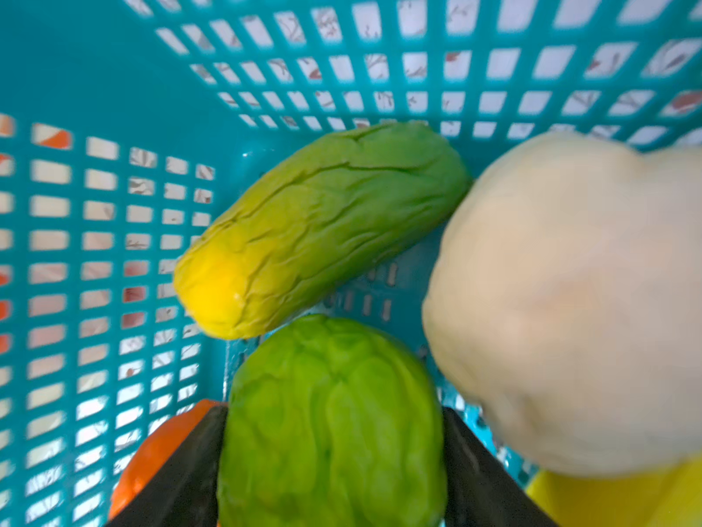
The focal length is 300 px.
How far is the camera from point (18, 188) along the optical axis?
8.4cm

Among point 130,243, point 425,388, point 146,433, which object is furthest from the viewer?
point 146,433

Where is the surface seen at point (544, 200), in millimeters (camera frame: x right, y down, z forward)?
(39, -12, 62)

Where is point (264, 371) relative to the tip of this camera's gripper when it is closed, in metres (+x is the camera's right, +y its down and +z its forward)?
(-0.017, -0.020, -0.013)

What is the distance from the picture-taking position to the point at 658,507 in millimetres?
82

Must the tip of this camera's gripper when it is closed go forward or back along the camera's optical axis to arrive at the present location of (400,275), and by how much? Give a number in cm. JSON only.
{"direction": "forward", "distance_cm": 3.3}

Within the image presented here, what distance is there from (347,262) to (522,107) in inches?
2.61

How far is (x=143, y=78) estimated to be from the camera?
97mm

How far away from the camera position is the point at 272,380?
0.08 metres

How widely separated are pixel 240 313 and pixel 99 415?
79 mm

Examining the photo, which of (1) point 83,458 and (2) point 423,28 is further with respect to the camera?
(1) point 83,458

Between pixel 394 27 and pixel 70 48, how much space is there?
3.76 inches

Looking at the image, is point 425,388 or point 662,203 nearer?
point 662,203

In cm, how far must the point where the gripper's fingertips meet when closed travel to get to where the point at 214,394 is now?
9.8

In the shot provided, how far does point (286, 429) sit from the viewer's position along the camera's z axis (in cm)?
7.3

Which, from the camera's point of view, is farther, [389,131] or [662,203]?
[389,131]

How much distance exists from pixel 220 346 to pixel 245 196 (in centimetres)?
9.1

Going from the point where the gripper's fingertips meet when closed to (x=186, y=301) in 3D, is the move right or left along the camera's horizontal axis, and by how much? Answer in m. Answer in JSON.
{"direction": "left", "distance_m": 0.059}

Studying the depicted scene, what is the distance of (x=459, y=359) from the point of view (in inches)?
2.62

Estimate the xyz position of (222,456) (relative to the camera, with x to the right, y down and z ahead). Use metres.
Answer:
(-0.034, 0.048, 0.077)

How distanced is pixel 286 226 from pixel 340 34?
0.170 feet

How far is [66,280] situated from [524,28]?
0.15 meters

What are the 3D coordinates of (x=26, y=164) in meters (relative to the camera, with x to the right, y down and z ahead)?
(-0.101, -0.029, 0.084)

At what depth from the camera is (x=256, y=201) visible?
0.10 metres

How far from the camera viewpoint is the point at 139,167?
0.364ft

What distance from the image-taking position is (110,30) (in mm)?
82

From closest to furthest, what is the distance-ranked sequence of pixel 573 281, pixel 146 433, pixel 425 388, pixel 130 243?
pixel 573 281 → pixel 425 388 → pixel 130 243 → pixel 146 433
